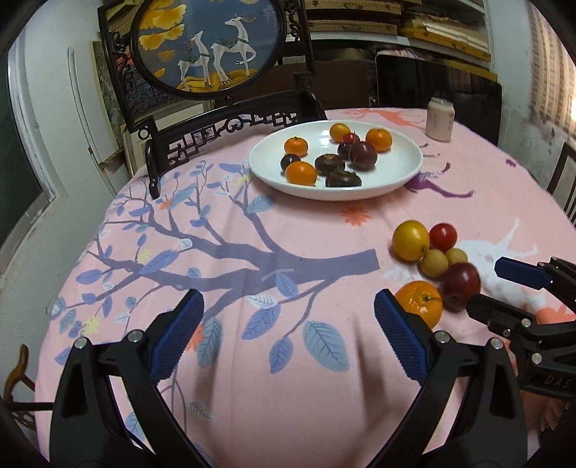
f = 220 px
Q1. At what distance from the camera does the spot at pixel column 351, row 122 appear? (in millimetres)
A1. 380 mm

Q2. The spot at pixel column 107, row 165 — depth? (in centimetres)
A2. 96.9 cm

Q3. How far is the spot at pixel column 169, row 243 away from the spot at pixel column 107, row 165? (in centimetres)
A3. 125.9 cm

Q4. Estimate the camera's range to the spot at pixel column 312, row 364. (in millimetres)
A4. 132 mm

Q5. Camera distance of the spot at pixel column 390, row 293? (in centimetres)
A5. 10.3 cm

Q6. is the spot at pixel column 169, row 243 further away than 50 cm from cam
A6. no

